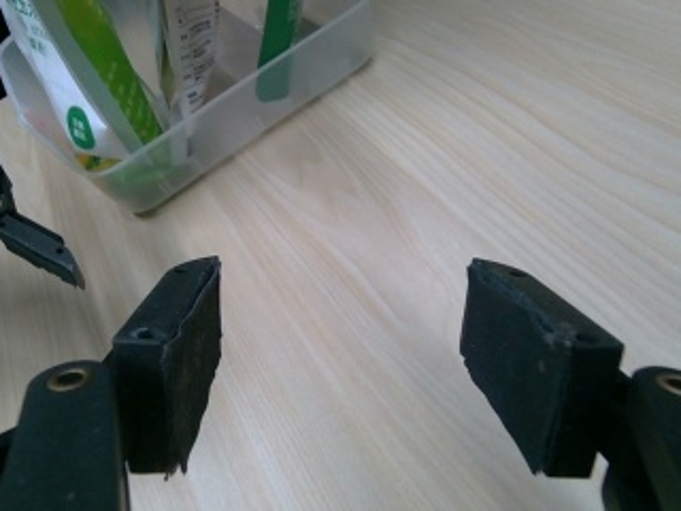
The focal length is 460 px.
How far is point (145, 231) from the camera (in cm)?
31.2
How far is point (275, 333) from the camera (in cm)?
24.1
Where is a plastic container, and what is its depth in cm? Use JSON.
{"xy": [239, 111], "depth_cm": 29.7}
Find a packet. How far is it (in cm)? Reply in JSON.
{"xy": [60, 28], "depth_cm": 22.4}
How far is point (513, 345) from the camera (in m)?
0.082
